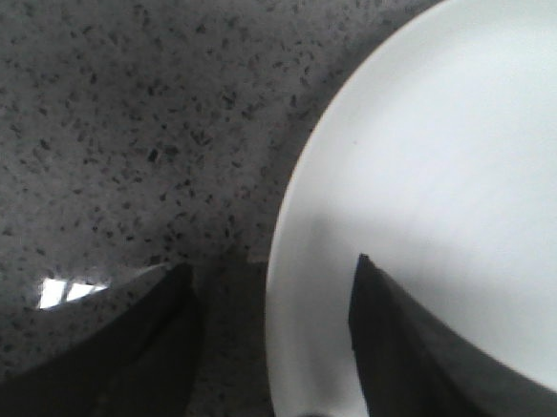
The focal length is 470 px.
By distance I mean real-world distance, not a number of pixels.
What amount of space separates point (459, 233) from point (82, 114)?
0.375 ft

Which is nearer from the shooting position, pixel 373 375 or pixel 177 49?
pixel 373 375

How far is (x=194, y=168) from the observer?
132 millimetres

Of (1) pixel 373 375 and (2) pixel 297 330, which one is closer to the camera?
(1) pixel 373 375

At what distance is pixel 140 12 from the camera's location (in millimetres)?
130

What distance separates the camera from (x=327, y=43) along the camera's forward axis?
5.44 inches

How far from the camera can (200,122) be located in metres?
0.132

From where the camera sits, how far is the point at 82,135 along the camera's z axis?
0.417 ft

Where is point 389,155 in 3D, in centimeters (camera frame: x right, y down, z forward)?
(3.3, -1.6, 14.0)

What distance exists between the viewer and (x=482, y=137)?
0.145 m

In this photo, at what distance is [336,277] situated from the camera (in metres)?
0.137

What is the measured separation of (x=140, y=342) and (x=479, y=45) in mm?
128

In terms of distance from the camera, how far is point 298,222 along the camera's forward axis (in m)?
0.128

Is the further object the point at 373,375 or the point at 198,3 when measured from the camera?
the point at 198,3

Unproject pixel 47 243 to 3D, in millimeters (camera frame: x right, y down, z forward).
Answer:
(-61, 9, 126)

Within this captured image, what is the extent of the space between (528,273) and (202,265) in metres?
0.101

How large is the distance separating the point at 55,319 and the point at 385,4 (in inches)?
5.11

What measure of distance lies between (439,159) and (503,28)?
0.047 m

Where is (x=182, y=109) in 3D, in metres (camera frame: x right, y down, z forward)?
(-0.027, -0.028, 0.131)

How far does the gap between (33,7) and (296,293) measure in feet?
0.347

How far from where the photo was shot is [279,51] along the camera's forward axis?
5.35 inches
